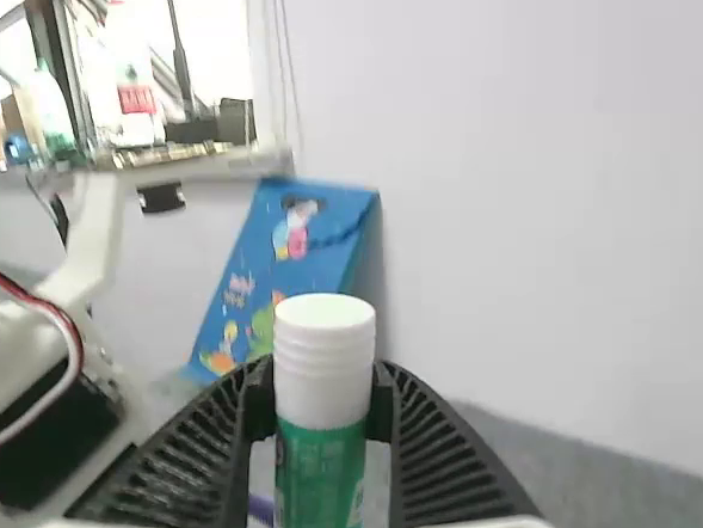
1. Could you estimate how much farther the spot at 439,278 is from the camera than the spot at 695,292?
6.0 in
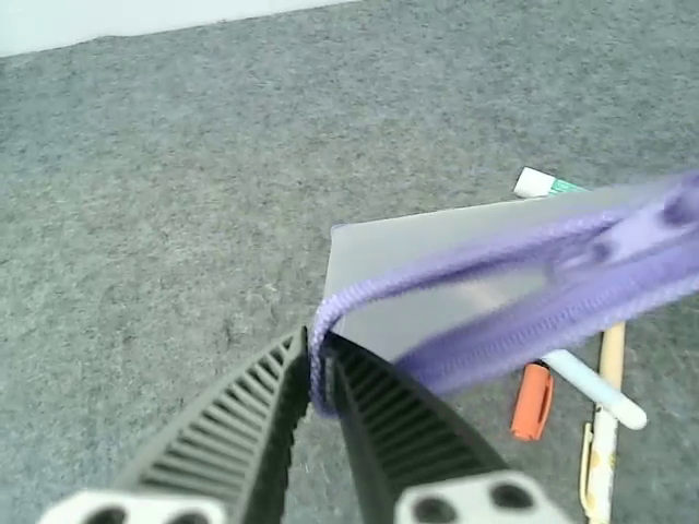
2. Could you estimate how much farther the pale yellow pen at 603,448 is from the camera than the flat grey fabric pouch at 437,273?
5.2 in
